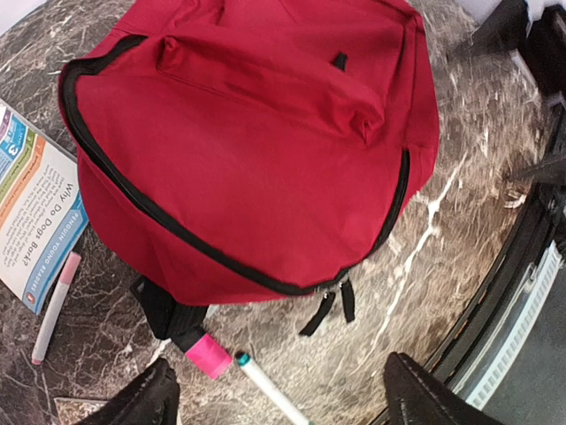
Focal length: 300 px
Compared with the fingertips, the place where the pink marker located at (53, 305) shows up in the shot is higher.
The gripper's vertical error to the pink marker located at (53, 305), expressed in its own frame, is 7.9 centimetres down.
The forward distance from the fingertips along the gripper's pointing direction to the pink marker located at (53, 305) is 10.2 centimetres.
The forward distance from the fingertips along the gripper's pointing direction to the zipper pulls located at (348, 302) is 12.5 centimetres.
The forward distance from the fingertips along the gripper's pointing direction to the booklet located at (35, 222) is 14.3 centimetres.
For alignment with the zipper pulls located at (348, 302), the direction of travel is right.
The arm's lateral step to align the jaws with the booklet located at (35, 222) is 23.5 centimetres left.
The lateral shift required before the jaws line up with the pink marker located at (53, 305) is 20.7 centimetres left.
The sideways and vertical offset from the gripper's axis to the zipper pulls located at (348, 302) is 5.6 centimetres right and 7.6 centimetres down.
